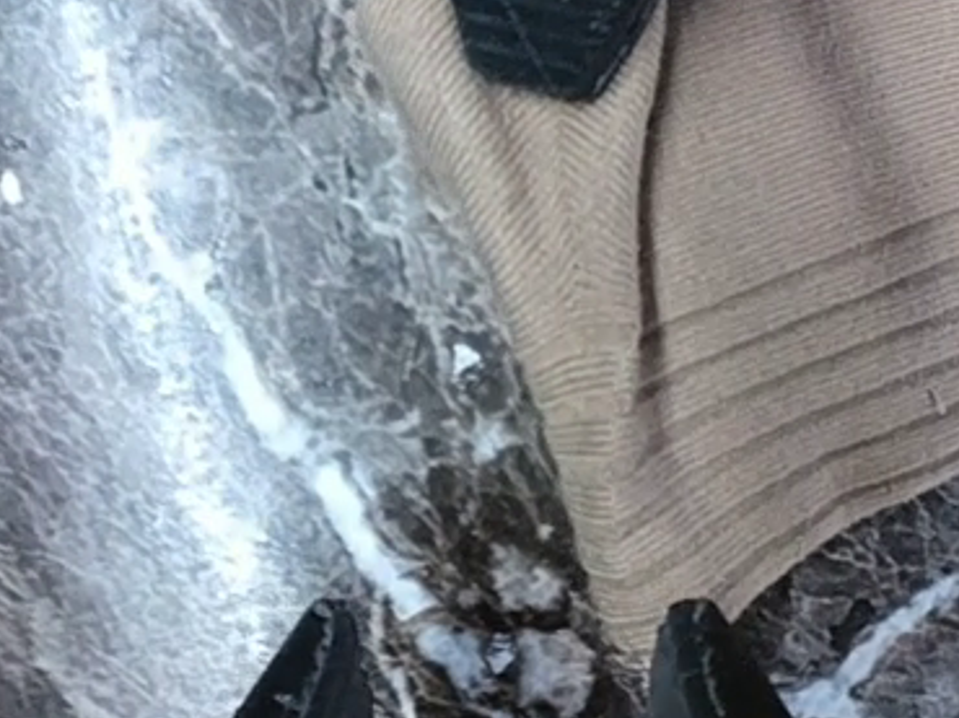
Question: Operator check: the plain sock seen at (918,211) left or right of TCP? Reply in plain English.
Answer: The answer is right.

Question: Is the plain sock seen at (918,211) beyond where the jaws end up after a 8 centimeters advance along their pointing direction?
Answer: no

